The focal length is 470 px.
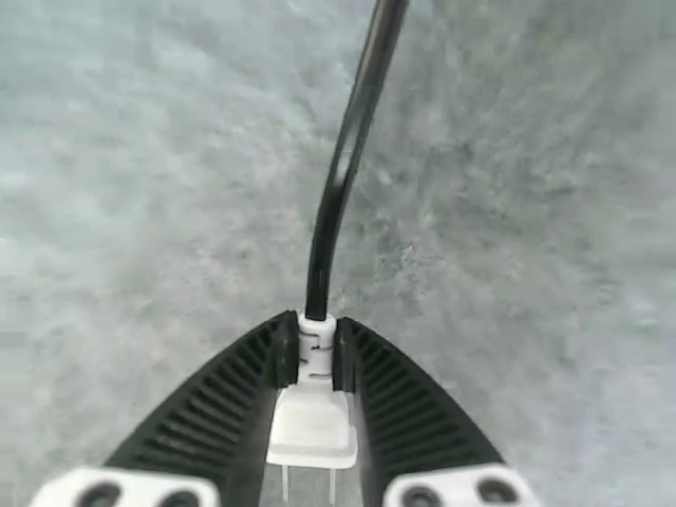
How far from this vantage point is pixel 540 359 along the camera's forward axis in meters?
0.17

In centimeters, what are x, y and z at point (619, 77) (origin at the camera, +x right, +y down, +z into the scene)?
(7.3, -4.7, 12.8)

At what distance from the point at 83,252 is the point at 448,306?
4.66 inches

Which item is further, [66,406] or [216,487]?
[66,406]

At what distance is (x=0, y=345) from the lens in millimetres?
165

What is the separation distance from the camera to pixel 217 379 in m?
0.10

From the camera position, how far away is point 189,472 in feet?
0.25

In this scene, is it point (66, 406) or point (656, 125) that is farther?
point (66, 406)

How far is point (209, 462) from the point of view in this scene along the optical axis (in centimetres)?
8.0

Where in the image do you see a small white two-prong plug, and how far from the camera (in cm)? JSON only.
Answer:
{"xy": [312, 427], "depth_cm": 12.5}

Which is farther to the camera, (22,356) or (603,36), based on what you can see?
(22,356)

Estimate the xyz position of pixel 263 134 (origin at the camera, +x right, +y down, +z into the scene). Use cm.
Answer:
(-2.4, -3.4, 13.5)

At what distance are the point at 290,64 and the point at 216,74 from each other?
0.80 inches

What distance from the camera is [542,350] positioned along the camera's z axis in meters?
0.17

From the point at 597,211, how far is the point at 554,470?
10.6cm

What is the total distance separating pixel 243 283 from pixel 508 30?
106 millimetres

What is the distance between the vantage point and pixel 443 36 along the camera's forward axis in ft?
0.41

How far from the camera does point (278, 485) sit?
0.19 m
